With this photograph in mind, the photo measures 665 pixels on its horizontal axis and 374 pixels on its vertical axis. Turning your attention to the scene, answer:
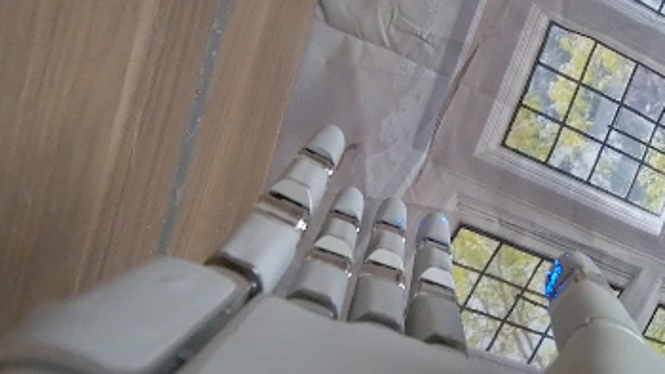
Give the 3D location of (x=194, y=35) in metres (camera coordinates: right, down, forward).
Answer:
(-0.081, -0.087, 0.297)

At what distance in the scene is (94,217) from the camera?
0.252 meters

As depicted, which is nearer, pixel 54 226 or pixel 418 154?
pixel 54 226

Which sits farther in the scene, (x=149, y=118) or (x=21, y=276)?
(x=149, y=118)

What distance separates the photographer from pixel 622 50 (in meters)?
0.519

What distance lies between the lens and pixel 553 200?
0.553m

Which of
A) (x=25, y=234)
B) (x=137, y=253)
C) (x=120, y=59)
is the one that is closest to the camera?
(x=25, y=234)

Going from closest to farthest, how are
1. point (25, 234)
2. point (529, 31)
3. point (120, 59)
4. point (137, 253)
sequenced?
point (25, 234) < point (120, 59) < point (137, 253) < point (529, 31)

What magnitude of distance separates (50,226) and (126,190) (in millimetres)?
55

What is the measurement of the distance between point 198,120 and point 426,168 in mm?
322

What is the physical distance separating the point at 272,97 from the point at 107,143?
271 millimetres

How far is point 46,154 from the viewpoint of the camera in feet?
0.684

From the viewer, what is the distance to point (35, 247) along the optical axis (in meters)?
0.218

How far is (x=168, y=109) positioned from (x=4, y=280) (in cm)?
12.5

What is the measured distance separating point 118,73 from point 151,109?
39 millimetres

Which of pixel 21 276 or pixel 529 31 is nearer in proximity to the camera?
pixel 21 276

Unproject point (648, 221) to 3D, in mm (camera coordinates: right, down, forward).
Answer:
(465, 44, 540)

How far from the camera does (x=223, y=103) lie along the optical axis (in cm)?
37.4

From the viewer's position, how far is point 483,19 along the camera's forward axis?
542 mm

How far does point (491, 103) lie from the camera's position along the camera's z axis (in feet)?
1.804

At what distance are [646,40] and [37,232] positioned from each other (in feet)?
2.163

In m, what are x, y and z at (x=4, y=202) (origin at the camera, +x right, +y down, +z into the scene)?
(-0.124, 0.007, 0.195)

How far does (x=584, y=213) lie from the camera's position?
54.8 cm
